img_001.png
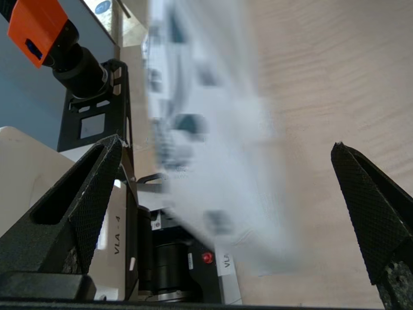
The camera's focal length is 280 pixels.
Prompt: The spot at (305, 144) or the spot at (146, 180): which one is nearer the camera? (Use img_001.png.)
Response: the spot at (305, 144)

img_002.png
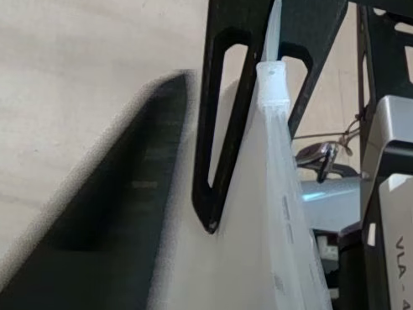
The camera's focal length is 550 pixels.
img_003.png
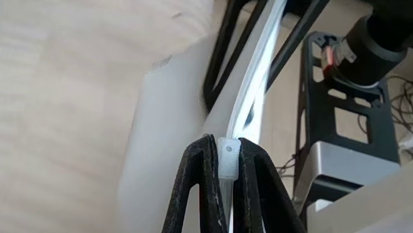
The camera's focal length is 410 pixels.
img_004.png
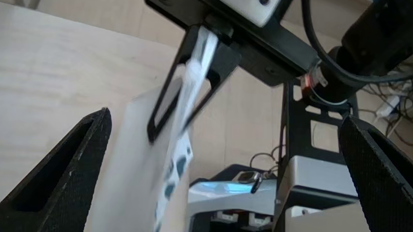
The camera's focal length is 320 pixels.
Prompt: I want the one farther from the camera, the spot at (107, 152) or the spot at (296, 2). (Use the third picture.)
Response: the spot at (107, 152)

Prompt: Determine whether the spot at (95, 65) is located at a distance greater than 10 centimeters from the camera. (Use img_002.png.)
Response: yes

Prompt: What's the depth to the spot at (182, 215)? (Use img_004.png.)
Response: 27.2 centimeters

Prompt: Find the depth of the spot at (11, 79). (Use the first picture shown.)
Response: 89.8 centimeters

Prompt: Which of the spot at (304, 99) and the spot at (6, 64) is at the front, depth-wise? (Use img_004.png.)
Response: the spot at (6, 64)

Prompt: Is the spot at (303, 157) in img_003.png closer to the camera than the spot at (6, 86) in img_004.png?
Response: no

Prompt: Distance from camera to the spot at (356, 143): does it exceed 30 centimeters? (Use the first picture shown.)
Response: no

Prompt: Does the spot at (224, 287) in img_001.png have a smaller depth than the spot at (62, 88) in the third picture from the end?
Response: no

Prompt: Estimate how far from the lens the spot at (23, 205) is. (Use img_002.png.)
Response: 24.5 centimeters

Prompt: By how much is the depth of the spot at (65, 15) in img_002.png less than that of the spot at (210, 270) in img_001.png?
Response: 43.4 centimeters

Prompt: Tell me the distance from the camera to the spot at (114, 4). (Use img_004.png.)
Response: 135.2 centimeters

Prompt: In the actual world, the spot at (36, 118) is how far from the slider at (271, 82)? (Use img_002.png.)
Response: 15.3 centimeters

